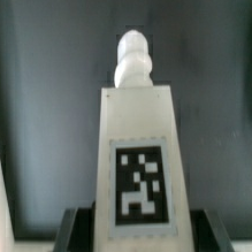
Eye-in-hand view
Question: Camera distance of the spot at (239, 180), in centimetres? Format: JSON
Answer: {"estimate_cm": 16.9}

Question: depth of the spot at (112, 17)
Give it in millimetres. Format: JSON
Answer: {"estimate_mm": 152}

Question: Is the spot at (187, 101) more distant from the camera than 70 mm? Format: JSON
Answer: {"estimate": true}

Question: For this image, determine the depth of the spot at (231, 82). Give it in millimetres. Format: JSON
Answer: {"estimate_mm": 154}

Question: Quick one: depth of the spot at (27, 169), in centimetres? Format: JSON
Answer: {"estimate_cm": 18.5}

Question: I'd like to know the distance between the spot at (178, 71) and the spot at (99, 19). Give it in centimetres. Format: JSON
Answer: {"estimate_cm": 7.2}

